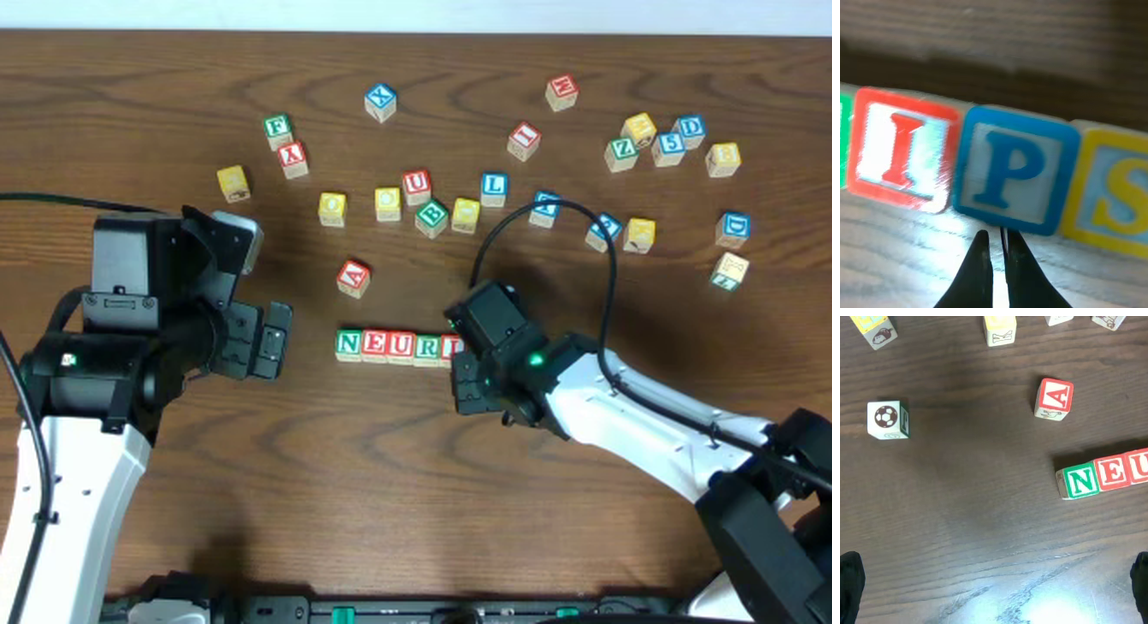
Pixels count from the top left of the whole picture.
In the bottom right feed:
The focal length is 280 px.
To fit around the cube located at (1054, 399), the fingers should spread 3.3 cm.
The distance between the lens and the bare dark-brown wooden worktop located at (933, 529) is 27.5 cm.
